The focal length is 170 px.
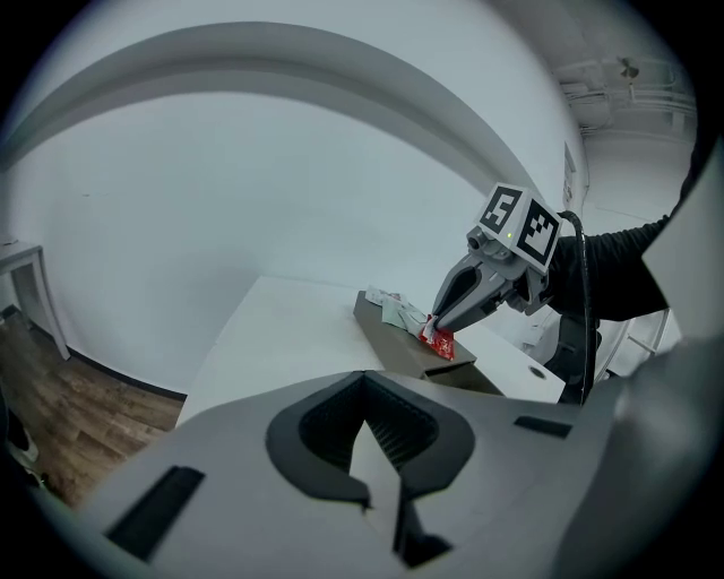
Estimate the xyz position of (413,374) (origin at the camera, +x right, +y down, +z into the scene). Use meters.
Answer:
(0.065, 0.108, 0.198)

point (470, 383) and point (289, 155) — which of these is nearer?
point (470, 383)

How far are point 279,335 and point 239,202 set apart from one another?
1.374 ft

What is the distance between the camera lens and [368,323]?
0.331m

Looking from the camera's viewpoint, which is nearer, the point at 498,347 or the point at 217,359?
the point at 217,359

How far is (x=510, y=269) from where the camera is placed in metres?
0.146

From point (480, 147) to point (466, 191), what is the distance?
211mm

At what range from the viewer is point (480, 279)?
0.181 metres

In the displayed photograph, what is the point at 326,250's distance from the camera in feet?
1.779

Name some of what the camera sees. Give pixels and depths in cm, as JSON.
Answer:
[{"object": "red packet", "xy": [440, 342], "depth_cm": 21.3}]

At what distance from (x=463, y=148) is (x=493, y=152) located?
0.137m

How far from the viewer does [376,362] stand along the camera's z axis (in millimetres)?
274

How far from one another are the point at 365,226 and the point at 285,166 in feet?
1.022

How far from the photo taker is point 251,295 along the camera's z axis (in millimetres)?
368

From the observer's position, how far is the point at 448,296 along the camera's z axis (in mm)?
228

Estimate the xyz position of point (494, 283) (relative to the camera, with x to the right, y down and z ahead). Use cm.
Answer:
(14.6, -0.7, 16.0)

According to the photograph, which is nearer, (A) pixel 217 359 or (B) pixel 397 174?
(A) pixel 217 359

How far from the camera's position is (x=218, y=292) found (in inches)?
18.59
